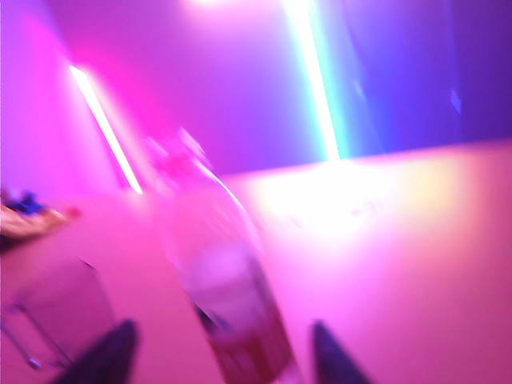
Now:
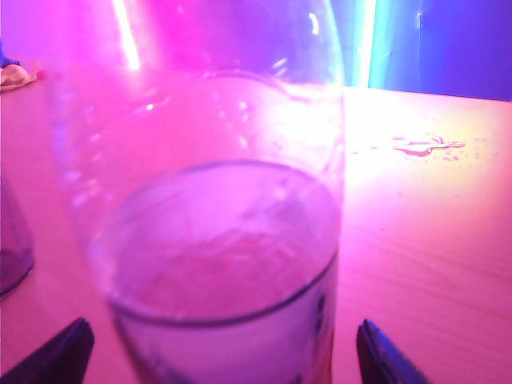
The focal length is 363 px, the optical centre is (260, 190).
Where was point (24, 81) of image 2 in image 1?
[64, 222]
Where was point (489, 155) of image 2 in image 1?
[397, 201]
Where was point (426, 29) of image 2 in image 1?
[370, 99]
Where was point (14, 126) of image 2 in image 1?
[69, 259]
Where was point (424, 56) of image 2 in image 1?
[376, 119]
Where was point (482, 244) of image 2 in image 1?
[387, 259]
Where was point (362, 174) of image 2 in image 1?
[317, 233]
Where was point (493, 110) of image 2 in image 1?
[404, 167]
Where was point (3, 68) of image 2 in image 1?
[43, 216]
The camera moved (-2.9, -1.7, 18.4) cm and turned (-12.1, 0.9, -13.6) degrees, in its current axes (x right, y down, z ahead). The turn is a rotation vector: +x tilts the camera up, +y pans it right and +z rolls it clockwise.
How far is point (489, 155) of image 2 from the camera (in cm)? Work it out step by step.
Match in image 1: (397, 201)
Lens distortion: small
Without the rotation = (397, 201) rotated by (12.1, -0.9, 13.6) degrees = (394, 156)
Shift in x = 394 − 489 = -95 px
Pixels from centre = 394 − 260 = 134 px
Depth = (focal length × move right − pixels from centre × move ahead) ÷ shift = (363 × (-2.9) − 134 × 18.4) ÷ (-95) = (-1052.7 − 2465.6) ÷ (-95) = -3518.3 ÷ (-95) = 37.0 cm
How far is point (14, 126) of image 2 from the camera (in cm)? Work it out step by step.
Match in image 1: (69, 259)
Lens distortion: small
Without the rotation = (69, 259) rotated by (12.1, -0.9, 13.6) degrees = (61, 135)
Shift in x = 61 − 14 = 47 px
Pixels from centre = 61 − 260 = -199 px
Depth = (focal length × move right − pixels from centre × move ahead) ÷ shift = (363 × (-2.9) − (-199) × 18.4) ÷ 47 = (-1052.7 − (-3661.6)) ÷ 47 = 2608.9 ÷ 47 = 55.5 cm
